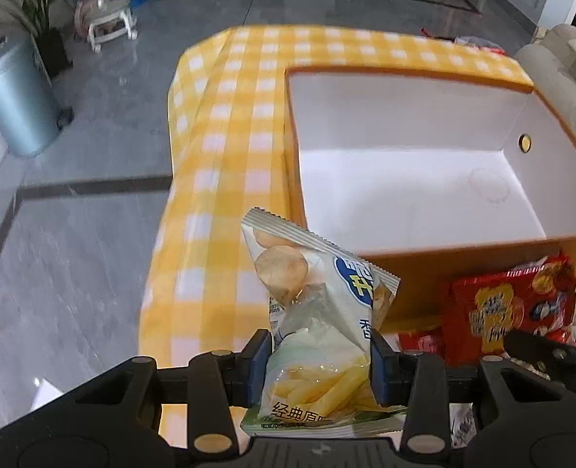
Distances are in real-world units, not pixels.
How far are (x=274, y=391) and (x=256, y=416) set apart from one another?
0.039 ft

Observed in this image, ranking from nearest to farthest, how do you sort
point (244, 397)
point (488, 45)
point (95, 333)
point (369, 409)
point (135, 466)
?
point (135, 466) → point (244, 397) → point (369, 409) → point (95, 333) → point (488, 45)

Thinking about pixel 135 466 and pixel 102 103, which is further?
pixel 102 103

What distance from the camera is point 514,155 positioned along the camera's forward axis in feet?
1.288

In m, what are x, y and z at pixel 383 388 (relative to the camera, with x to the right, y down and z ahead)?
(0.028, 0.047, 0.101)

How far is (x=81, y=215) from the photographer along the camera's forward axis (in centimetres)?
88.2

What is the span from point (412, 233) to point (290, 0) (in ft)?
6.222

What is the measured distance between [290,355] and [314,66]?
0.284 m

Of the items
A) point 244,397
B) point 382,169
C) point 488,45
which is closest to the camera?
point 244,397

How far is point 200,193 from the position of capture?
0.374 meters

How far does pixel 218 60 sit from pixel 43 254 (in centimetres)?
68.9

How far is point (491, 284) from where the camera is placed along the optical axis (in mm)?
214

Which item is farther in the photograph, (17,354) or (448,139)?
(17,354)

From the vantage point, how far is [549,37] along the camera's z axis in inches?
28.03

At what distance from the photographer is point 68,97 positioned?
1.234m

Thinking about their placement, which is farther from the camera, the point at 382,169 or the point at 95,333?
the point at 95,333

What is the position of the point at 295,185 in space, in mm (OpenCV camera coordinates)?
(5, -32, 243)

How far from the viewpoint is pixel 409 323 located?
28.2 centimetres

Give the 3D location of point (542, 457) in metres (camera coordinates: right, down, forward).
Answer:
(0.044, 0.039, 0.043)

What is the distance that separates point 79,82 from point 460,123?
1.537 m

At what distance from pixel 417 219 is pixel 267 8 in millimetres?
1766

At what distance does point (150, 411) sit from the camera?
7.8cm

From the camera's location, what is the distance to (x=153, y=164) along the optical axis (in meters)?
0.978
